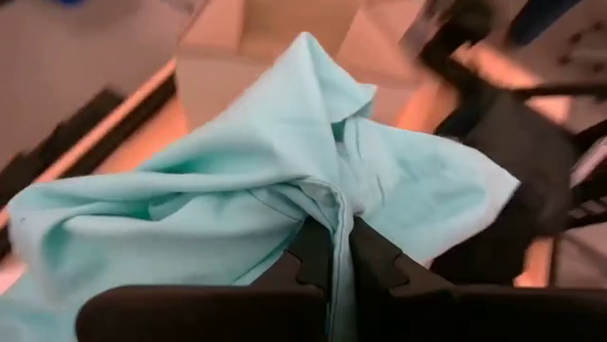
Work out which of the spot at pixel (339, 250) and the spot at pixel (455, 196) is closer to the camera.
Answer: the spot at pixel (339, 250)
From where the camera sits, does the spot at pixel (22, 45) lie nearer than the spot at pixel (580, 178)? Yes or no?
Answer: no
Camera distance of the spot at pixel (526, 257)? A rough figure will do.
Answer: around 51cm
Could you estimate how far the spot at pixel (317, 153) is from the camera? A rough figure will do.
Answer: around 11cm
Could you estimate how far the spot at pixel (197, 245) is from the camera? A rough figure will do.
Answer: around 11cm
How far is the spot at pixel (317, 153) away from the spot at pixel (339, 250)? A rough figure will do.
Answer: around 4cm
